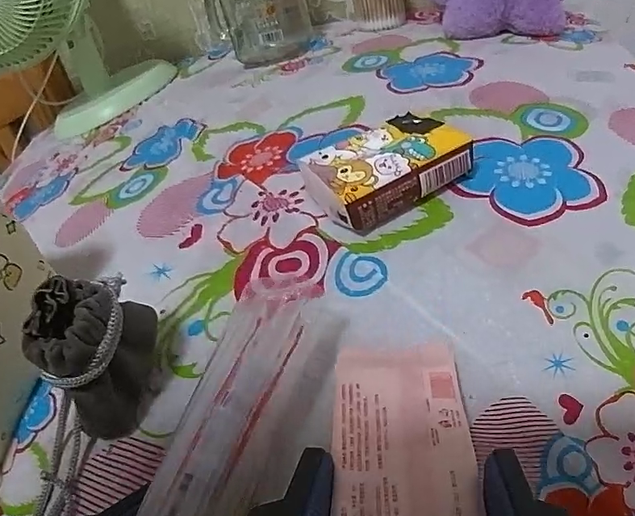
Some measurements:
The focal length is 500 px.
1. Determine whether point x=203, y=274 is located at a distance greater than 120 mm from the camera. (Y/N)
Y.
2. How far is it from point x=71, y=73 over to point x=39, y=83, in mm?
Roughly 58 mm.
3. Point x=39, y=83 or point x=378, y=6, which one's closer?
Point x=378, y=6.
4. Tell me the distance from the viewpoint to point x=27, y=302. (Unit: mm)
Roughly 216 mm.
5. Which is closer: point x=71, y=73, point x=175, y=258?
Point x=175, y=258.
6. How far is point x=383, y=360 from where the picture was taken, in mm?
Roughly 160 mm.
